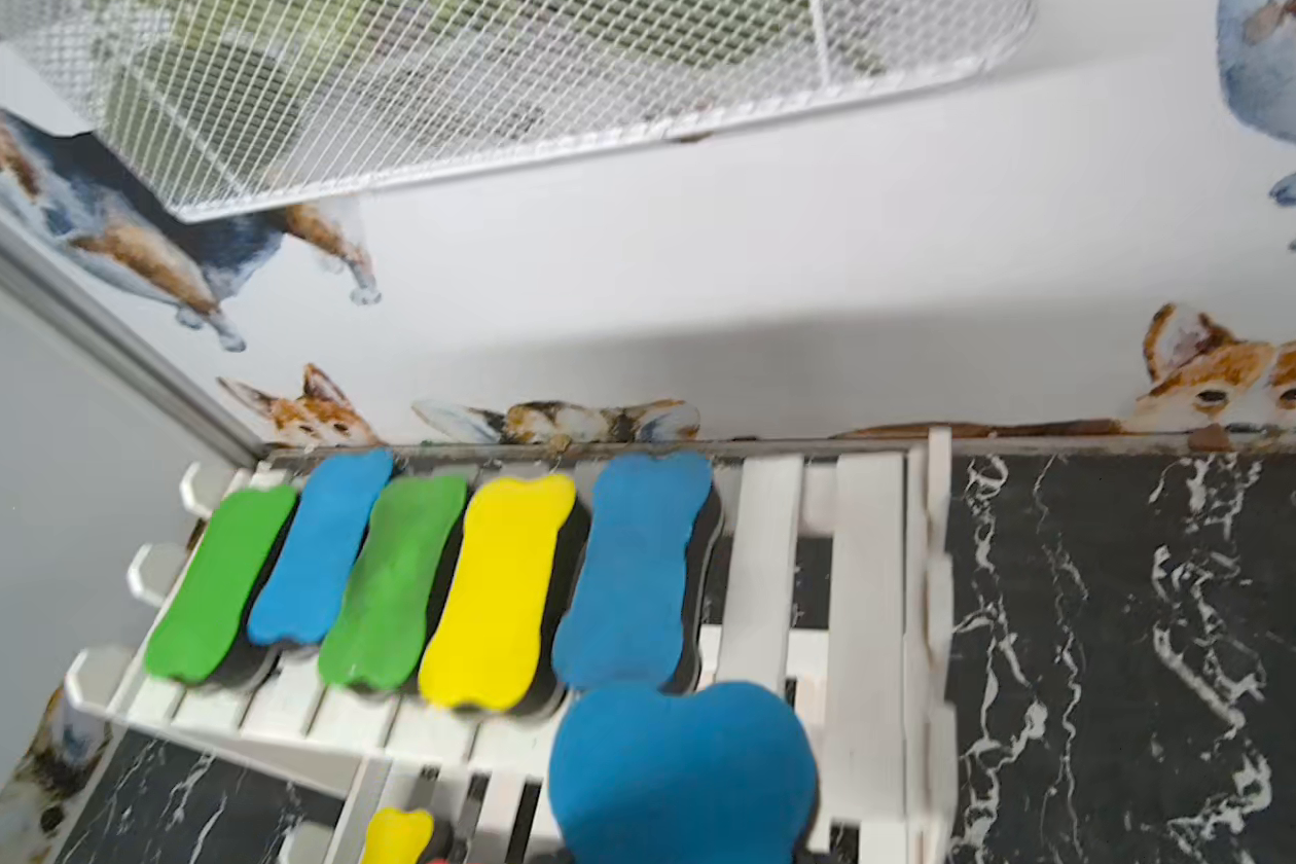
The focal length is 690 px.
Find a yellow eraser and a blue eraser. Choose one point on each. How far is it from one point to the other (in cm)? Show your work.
Yellow eraser: pixel (483, 667), depth ≈ 19.6 cm
Blue eraser: pixel (298, 602), depth ≈ 23.1 cm
Gap across the image ≈ 7.3 cm
Depth gap = 23.1 - 19.6 = 3.5 cm
Distance = √(gap across the image² + depth gap²) = √(7.3² + 3.5²) = 8.1 cm
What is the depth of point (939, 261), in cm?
43.9
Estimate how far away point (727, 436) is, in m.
0.630
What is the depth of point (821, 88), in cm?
23.5
